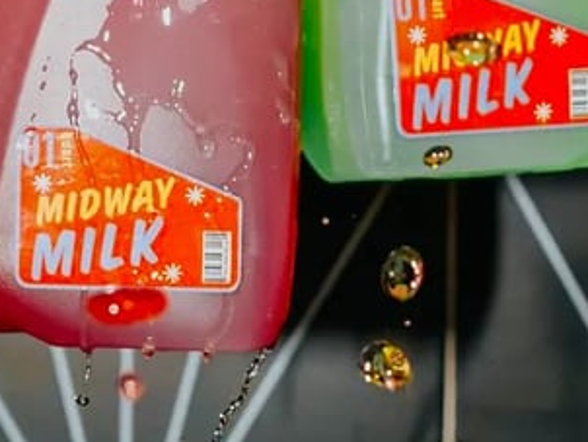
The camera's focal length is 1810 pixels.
length estimate for the orange label located at (119, 219):
7 cm
